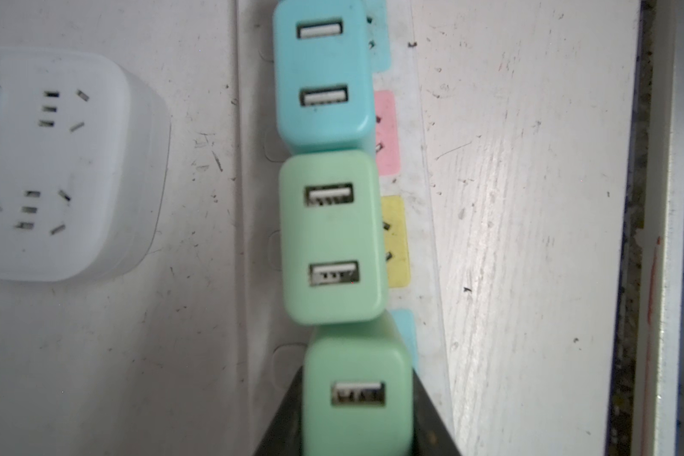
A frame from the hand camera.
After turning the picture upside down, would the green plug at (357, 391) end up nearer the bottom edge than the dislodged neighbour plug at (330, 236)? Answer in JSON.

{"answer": "no"}

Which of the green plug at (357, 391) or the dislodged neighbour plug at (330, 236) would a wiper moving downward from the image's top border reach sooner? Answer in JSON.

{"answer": "the dislodged neighbour plug"}

